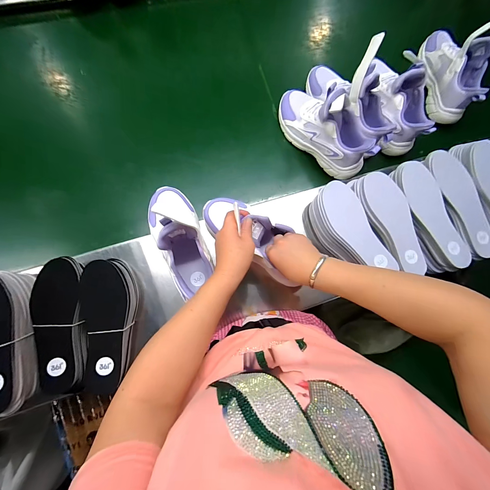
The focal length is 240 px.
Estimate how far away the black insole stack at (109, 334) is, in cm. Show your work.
Edge pixels: (109, 259), (109, 394)
Real span across the line of sight ≈ 23.3 cm
Span in pixels = 394 − 259 = 135 px
Distance from the camera = focal length × real span ÷ span in pixels = 240 × 23.3 ÷ 135 = 41.4 cm
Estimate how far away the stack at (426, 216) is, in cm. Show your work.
Edge pixels: (408, 161), (455, 270)
Real span across the line of sight ≈ 24.9 cm
Span in pixels = √((455 − 408)² + (270 − 161)²) = 119 px
Distance from the camera = focal length × real span ÷ span in pixels = 240 × 24.9 ÷ 119 = 50.2 cm
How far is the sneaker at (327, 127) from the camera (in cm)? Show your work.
Edge pixels: (293, 89), (349, 178)
Real span across the line of sight ≈ 22.2 cm
Span in pixels = √((349 − 293)² + (178 − 89)²) = 105 px
Distance from the camera = focal length × real span ÷ span in pixels = 240 × 22.2 ÷ 105 = 50.7 cm
